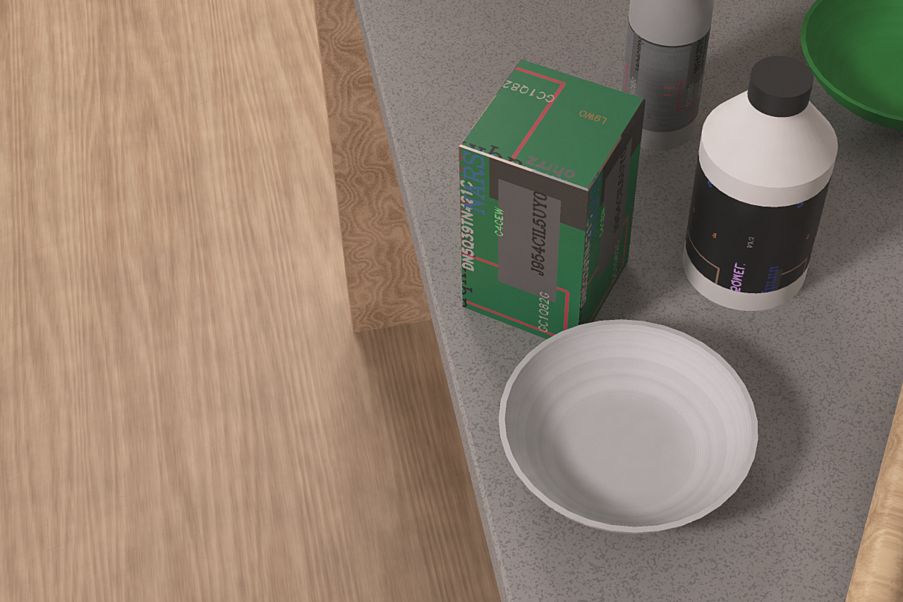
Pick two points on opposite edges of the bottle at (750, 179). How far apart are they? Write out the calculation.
True span ≈ 6.7 cm
Opposite edges: (696, 166), (825, 199)
Apparent span = √((825 - 696)² + (199 - 166)²) = 133 px
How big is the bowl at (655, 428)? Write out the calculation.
True span ≈ 12.5 cm
Opposite edges: (499, 415), (756, 437)
Apparent span = √((756 - 499)² + (437 - 415)²) = 258 px
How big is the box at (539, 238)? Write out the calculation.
True span ≈ 14.1 cm
Opposite edges: (529, 332), (557, 71)
Apparent span = √((557 - 529)² + (332 - 71)²) = 262 px
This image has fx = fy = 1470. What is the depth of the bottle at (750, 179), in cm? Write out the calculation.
Depth = focal length · true span / apparent span = 1470 · 6.7 / 133 = 74.1 cm
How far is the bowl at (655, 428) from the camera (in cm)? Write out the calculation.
Depth = focal length · true span / apparent span = 1470 · 12.5 / 258 = 71.2 cm
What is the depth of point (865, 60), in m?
0.92
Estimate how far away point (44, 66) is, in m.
2.01
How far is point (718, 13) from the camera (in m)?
0.95
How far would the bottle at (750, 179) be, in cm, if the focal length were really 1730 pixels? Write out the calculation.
Depth = focal length · true span / apparent span = 1730 · 6.7 / 133 = 87.2 cm
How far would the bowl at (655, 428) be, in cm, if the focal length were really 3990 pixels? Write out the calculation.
Depth = focal length · true span / apparent span = 3990 · 12.5 / 258 = 193.3 cm
